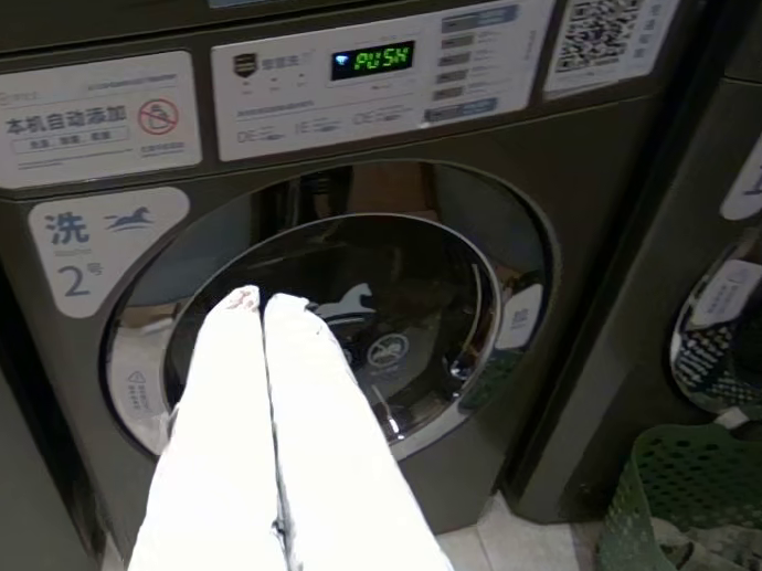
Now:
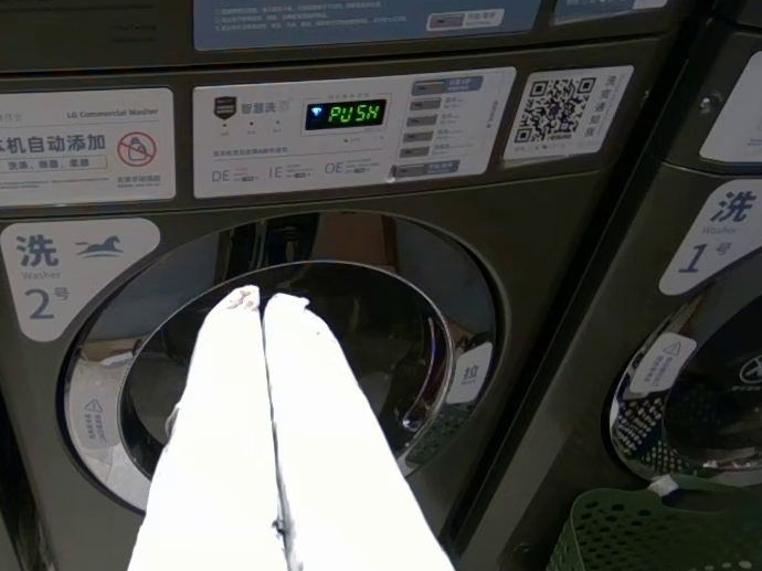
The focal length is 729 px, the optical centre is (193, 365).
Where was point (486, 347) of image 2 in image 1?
[535, 289]
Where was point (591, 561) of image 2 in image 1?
[656, 498]
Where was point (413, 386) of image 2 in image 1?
[460, 332]
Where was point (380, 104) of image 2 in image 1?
[408, 46]
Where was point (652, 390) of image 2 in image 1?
[716, 321]
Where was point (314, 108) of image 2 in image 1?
[338, 57]
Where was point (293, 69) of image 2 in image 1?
[313, 17]
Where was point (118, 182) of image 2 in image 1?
[142, 152]
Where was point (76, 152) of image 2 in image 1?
[97, 126]
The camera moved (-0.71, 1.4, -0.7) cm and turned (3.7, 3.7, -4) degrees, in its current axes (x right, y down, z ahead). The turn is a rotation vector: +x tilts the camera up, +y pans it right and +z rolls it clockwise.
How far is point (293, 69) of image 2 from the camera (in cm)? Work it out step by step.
Same point in image 1: (313, 17)
Lens distortion: small
Without the rotation = (313, 17) rotated by (-3.7, -3.7, 4) degrees = (284, 83)
Disparity in y = 83 - 69 = 14 px
Pixels from centre = 83 - 365 = -282 px
Depth = (focal length × move down - pixels from centre × move ahead) / disparity = (729 × 1.4 - (-282) × (-0.7)) / 14 = (1020.6 - 197.4) / 14 = 823.2 / 14 = 58.8 cm
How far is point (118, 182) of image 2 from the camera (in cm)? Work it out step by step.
Same point in image 1: (142, 152)
Lens distortion: small
Without the rotation = (142, 152) rotated by (-3.7, -3.7, 4) degrees = (109, 196)
Disparity in y = 196 - 182 = 14 px
Pixels from centre = 196 - 365 = -169 px
Depth = (focal length × move down - pixels from centre × move ahead) / disparity = (729 × 1.4 - (-169) × (-0.7)) / 14 = (1020.6 - 118.3) / 14 = 902.3 / 14 = 64.5 cm
